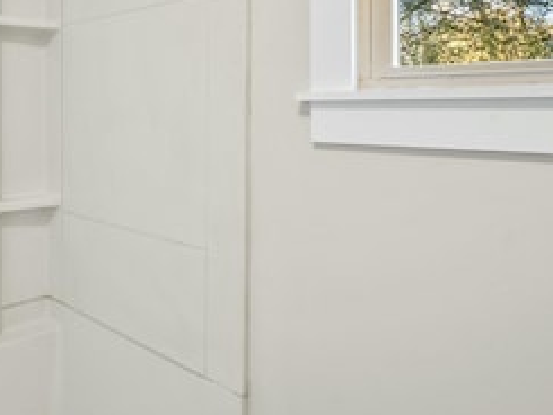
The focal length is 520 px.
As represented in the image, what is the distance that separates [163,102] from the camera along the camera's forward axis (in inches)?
51.0

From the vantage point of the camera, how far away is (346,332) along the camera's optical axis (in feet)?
3.81

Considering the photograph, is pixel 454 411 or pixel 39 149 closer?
pixel 454 411

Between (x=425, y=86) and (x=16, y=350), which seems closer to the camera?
(x=425, y=86)

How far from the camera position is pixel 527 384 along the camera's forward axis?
3.34ft

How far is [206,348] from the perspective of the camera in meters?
1.33

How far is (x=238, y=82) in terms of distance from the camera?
1180mm

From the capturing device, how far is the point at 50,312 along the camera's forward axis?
1.70 metres

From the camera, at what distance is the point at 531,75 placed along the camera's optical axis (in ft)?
3.21

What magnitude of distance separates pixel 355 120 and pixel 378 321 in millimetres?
371

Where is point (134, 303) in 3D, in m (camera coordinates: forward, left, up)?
(1.46, 0.40, -0.26)

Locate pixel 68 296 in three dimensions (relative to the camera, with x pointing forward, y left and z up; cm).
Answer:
(163, 67, -29)

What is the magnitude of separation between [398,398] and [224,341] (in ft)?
1.20

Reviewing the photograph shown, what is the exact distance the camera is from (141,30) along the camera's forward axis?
4.27 ft

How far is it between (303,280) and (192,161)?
0.36 metres

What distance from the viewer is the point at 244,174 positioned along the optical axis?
1.21 meters

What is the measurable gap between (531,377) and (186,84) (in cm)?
82

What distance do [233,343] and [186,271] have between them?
19 cm

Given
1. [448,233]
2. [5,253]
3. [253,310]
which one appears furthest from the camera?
[5,253]

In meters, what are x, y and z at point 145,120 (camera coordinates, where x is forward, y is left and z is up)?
(1.34, 0.35, 0.23)

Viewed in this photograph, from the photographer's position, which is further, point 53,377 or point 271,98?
point 53,377

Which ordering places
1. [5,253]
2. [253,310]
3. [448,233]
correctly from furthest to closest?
[5,253] > [253,310] > [448,233]

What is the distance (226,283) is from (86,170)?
1.86 ft
